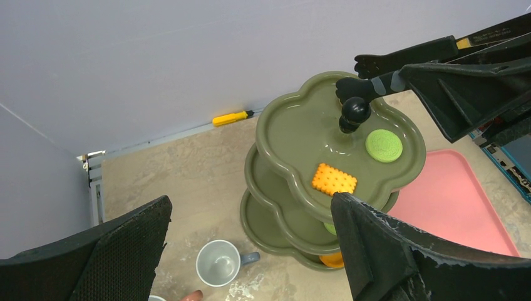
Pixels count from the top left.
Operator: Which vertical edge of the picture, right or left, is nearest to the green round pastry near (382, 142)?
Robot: right
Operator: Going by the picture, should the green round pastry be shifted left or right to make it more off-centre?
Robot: right
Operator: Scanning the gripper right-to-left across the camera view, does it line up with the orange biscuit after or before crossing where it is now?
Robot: before
